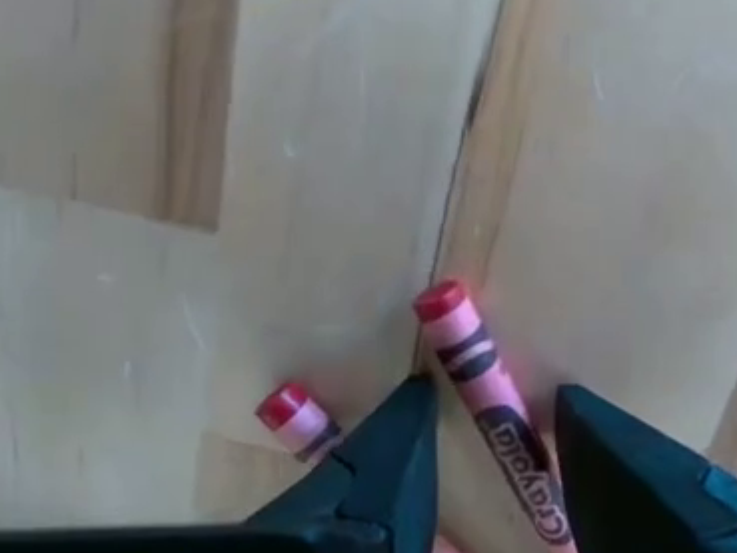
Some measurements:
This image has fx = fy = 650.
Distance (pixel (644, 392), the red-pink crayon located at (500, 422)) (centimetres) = 2.1
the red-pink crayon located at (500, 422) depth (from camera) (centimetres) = 9.4
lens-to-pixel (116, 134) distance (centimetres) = 9.3
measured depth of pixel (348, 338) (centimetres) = 9.8
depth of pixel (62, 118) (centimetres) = 9.5
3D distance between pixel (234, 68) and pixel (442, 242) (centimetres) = 3.6
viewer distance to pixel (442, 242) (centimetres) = 9.0
